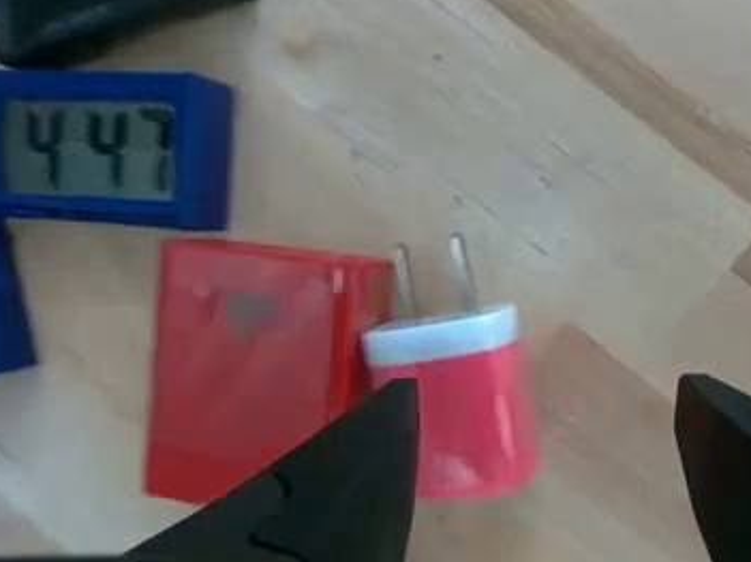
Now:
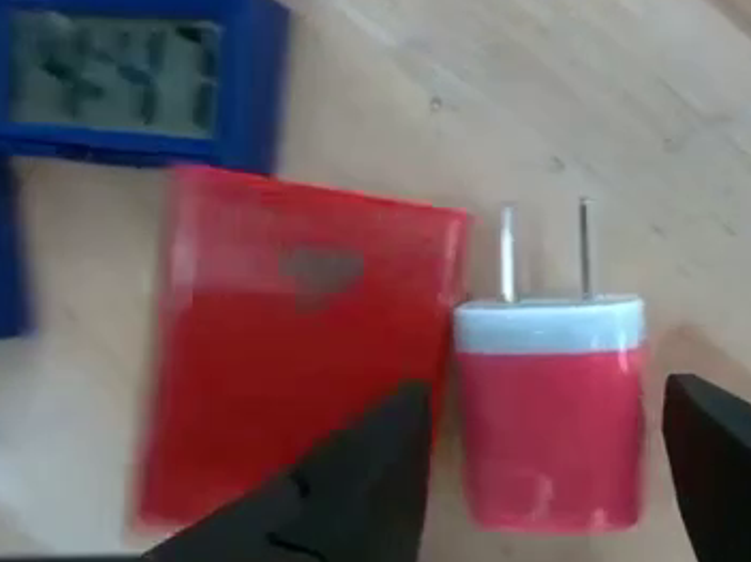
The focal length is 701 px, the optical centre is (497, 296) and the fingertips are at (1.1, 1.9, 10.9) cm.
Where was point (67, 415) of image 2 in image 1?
[72, 434]
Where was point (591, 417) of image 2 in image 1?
[479, 401]
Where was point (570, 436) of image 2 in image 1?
[463, 417]
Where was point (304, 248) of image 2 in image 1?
[250, 295]
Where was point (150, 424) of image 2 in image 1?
[145, 440]
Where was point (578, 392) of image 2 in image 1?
[467, 383]
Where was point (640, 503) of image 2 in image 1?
[532, 468]
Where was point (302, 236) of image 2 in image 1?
[248, 285]
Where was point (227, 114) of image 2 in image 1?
[184, 180]
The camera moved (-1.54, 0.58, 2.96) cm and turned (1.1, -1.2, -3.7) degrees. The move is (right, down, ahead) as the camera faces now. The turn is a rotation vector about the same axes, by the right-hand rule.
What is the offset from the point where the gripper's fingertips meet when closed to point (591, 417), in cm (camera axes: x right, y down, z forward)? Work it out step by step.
Match in image 1: (479, 401)
Lens distortion: small
Without the rotation = (479, 401) rotated by (-1.1, 1.2, 3.7) degrees = (486, 414)
Shift in x = 486 - 591 = -105 px
Pixels from centre = 486 - 497 = -11 px
Depth = (focal length × move right - pixels from centre × move ahead) / shift = (701 × (-1.54) - (-11) × 2.96) / (-105) = (-1079.54 - (-32.56)) / (-105) = -1046.98 / (-105) = 10.0 cm
Right of the camera = (x - centre x) × depth / focal length = (591 - 497) × 10.0 / 701 = 1.3 cm
Down from the camera = (y - centre y) × depth / focal length = (417 - 296) × 10.0 / 701 = 1.7 cm
From the fingertips = (right, down, depth) - fingertips = (1.3, 1.7, 10.0) - (1.1, 1.9, 10.9) = (0.2, -0.2, -0.9) cm
Between the fingers? yes
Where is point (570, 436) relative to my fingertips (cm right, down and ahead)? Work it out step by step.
Match in image 1: (463, 417)
Lens distortion: small
Without the rotation = (463, 417) rotated by (-1.1, 1.2, 3.7) degrees = (469, 429)
Shift in x = 469 - 570 = -101 px
Pixels from centre = 469 - 497 = -28 px
Depth = (focal length × move right - pixels from centre × move ahead) / shift = (701 × (-1.54) - (-28) × 2.96) / (-101) = (-1079.54 - (-82.88)) / (-101) = -996.66 / (-101) = 9.9 cm
Right of the camera = (x - centre x) × depth / focal length = (570 - 497) × 9.9 / 701 = 1.0 cm
Down from the camera = (y - centre y) × depth / focal length = (436 - 296) × 9.9 / 701 = 2.0 cm
From the fingertips = (right, down, depth) - fingertips = (1.0, 2.0, 9.9) - (1.1, 1.9, 10.9) = (-0.1, 0.1, -1.0) cm
Between the fingers? yes
